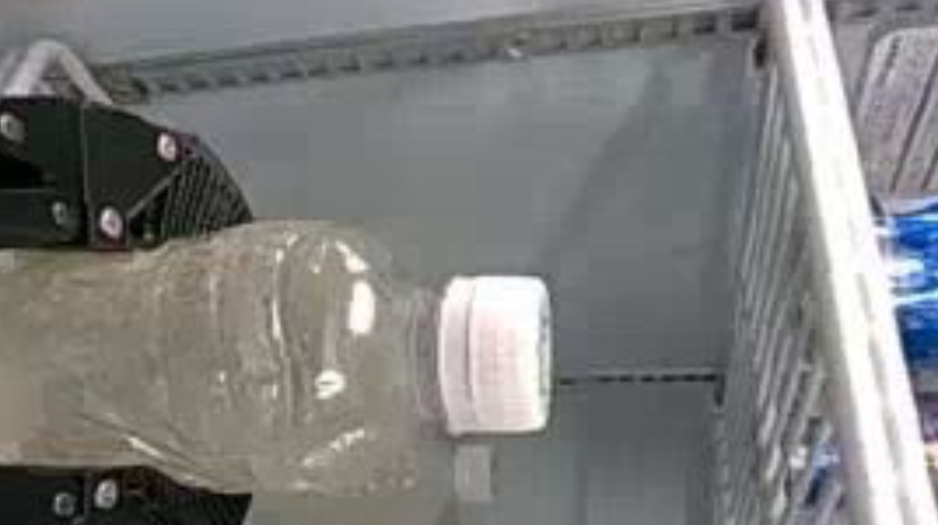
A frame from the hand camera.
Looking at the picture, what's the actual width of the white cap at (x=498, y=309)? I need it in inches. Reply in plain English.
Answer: It's about 0.8 inches across.
